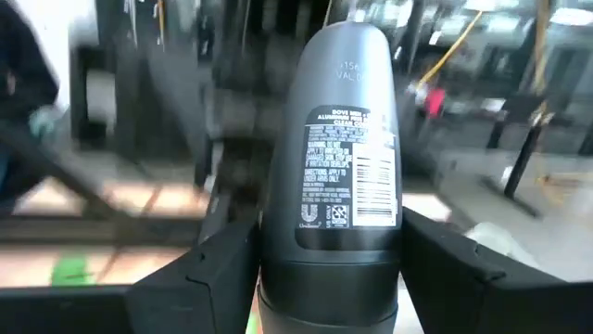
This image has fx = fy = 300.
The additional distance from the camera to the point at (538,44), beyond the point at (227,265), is 288 centimeters.
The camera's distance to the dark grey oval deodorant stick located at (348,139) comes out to 8 centimeters.
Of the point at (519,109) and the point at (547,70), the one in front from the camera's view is the point at (519,109).
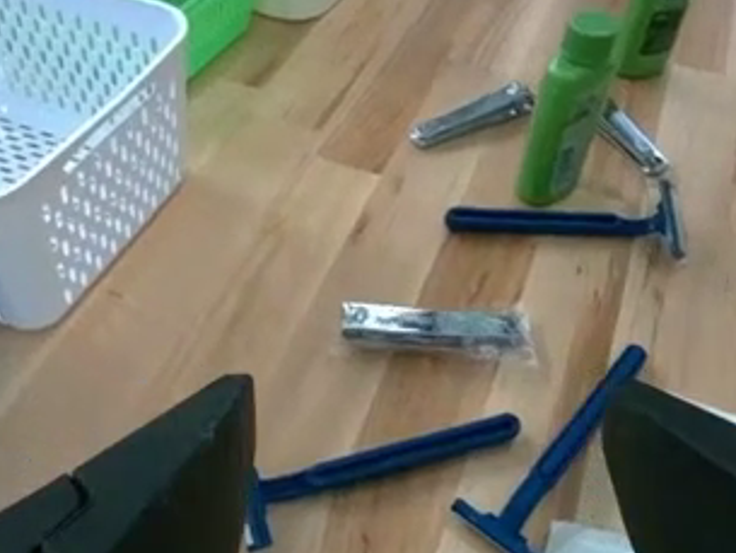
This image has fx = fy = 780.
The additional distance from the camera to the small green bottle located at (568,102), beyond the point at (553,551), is 8 centimeters.
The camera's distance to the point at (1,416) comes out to 31 centimeters.
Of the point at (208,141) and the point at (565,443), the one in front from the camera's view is the point at (565,443).
